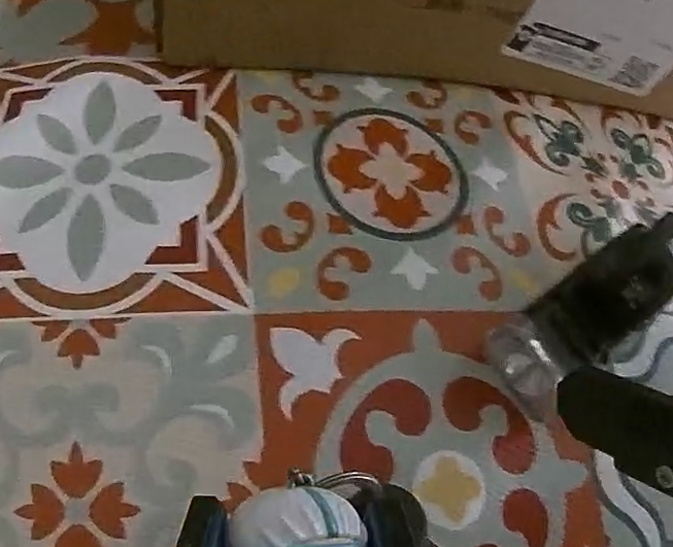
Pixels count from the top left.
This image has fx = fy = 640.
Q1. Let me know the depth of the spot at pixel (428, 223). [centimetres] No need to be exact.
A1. Roughly 19 cm.

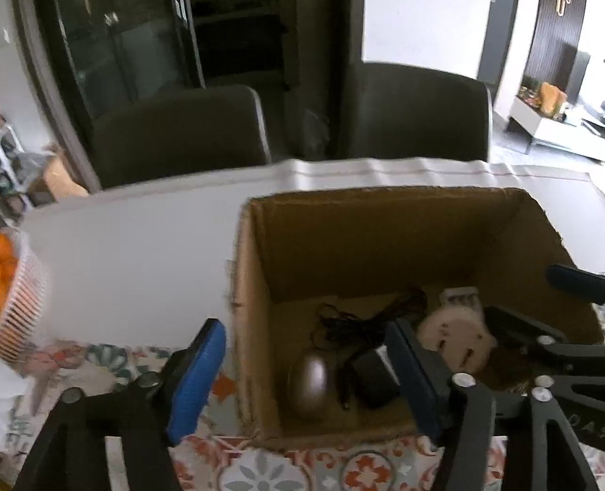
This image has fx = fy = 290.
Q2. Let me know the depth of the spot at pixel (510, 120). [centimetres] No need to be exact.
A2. Roughly 197 cm.

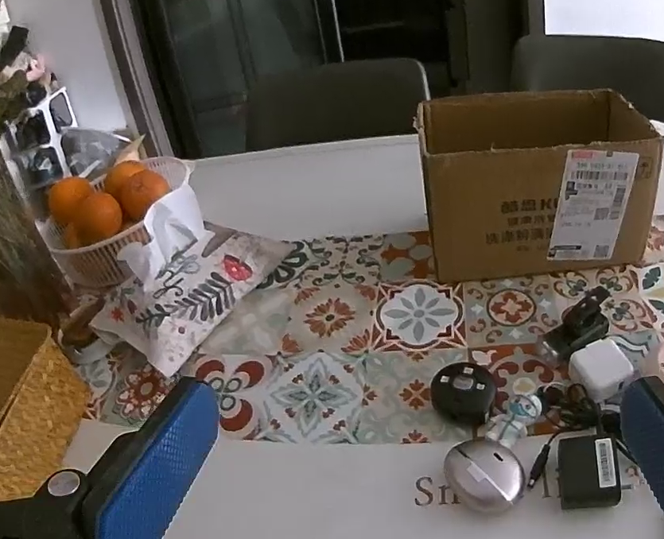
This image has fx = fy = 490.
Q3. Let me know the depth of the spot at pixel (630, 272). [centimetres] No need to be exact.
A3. Roughly 45 cm.

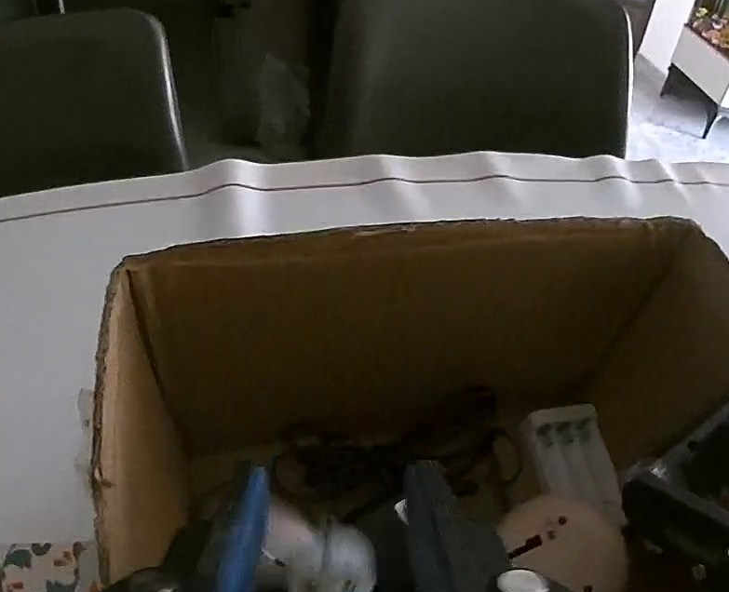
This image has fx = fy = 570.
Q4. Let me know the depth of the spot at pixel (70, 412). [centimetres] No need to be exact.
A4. Roughly 30 cm.

